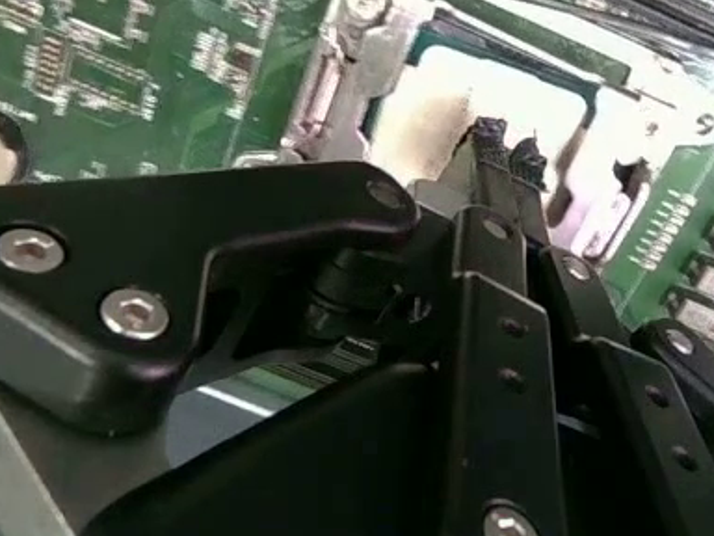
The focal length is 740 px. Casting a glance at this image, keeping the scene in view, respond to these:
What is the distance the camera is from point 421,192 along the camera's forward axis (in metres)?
0.13

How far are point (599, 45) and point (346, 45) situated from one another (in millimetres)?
57

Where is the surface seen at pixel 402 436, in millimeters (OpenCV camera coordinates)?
(5, 18, 79)

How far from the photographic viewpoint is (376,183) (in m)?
0.12

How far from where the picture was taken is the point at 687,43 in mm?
152

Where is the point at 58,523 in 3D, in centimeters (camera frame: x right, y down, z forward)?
(-2.5, 2.2, 6.7)

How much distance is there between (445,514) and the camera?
0.06 m

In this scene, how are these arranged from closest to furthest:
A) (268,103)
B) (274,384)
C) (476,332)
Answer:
(476,332), (268,103), (274,384)

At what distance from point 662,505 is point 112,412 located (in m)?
0.06

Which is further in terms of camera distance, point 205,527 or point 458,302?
point 458,302

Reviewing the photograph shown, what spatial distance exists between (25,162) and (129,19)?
4.9cm

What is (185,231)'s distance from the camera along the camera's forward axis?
0.284ft

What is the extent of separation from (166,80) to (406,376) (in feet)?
0.40

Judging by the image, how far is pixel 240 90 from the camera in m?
0.18

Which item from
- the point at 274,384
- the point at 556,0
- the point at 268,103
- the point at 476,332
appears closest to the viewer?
the point at 476,332

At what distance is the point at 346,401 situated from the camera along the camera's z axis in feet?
0.26

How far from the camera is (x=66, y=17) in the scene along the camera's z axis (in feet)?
0.59

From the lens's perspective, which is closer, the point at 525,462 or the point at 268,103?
the point at 525,462

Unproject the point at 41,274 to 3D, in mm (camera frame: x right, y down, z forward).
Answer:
(-30, 1, 73)

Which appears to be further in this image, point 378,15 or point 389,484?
point 378,15

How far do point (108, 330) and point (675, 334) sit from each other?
0.288 feet

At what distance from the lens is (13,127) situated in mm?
194

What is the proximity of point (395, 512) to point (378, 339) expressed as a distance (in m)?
0.04
